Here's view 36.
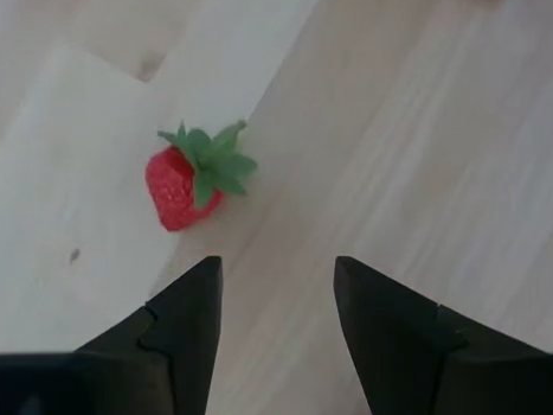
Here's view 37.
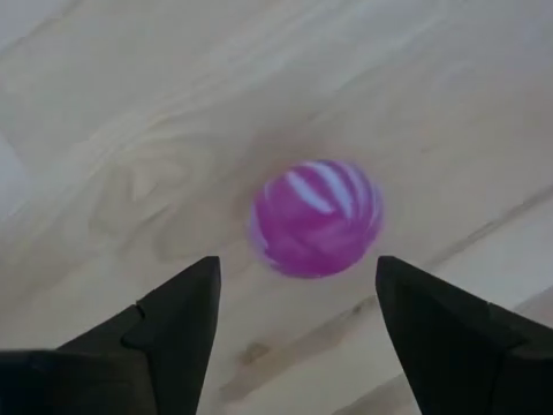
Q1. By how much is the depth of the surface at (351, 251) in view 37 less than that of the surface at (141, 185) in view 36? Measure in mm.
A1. 24 mm

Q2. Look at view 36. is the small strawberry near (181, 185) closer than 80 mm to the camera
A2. no

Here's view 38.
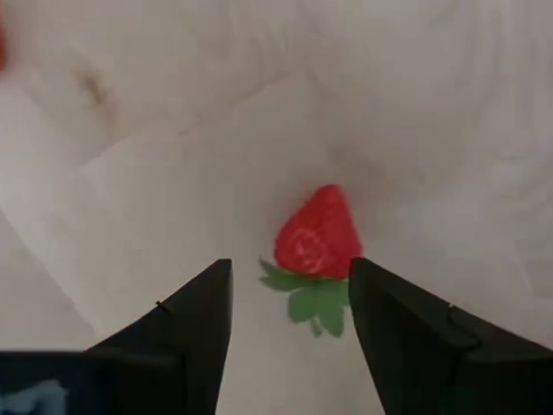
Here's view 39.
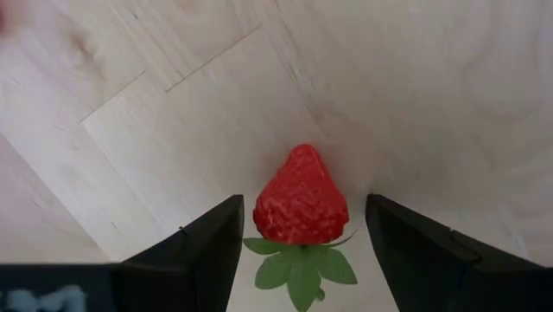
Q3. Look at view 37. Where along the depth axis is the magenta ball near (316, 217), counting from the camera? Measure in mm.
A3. 133 mm

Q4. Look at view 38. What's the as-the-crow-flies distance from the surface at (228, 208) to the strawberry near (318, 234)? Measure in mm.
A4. 43 mm

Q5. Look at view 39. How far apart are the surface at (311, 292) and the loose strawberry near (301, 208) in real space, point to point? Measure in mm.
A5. 63 mm

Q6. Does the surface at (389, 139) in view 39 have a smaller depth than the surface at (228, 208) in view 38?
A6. yes

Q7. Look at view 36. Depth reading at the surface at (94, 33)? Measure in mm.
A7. 166 mm

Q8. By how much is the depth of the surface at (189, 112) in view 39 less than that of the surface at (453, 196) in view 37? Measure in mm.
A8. 67 mm

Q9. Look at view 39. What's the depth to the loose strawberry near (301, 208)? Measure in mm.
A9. 93 mm

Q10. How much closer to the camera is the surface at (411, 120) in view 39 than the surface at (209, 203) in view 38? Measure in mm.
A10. 60 mm

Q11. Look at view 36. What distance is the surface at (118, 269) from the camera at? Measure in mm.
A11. 164 mm

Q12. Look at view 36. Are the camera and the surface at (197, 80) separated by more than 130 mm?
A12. yes

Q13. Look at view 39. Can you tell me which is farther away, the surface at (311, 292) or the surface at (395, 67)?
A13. the surface at (311, 292)

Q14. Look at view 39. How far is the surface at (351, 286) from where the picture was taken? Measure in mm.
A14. 128 mm

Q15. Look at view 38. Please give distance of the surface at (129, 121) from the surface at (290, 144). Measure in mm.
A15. 64 mm

